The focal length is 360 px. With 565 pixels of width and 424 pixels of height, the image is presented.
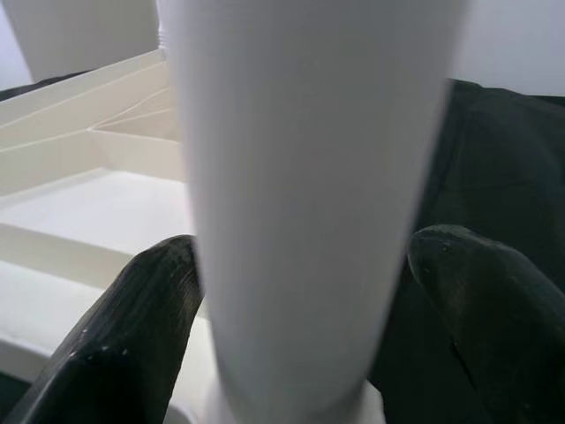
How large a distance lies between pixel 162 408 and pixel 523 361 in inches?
2.55

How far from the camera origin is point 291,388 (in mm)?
72

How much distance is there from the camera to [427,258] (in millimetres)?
86

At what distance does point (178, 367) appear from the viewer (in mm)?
70

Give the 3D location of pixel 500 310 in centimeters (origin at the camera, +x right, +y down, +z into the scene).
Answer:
(4.1, 2.0, 6.8)

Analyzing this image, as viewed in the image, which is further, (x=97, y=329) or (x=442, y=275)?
(x=442, y=275)

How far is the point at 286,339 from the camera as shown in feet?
0.22

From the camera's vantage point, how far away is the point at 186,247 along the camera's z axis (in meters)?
0.08

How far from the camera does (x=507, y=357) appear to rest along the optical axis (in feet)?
0.21

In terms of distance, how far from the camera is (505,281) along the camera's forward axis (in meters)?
0.07

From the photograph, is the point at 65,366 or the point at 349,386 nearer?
the point at 65,366

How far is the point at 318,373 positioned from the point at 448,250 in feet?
0.13

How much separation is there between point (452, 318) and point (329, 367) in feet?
0.10

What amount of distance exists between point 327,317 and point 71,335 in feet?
0.15

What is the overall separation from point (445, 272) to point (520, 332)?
0.02m

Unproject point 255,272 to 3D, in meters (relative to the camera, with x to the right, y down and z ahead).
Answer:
(-0.005, 0.012, 0.065)

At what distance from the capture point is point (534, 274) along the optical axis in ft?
0.22

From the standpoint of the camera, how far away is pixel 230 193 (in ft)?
0.20

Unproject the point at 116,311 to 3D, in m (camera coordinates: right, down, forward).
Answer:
(-0.028, 0.018, 0.061)
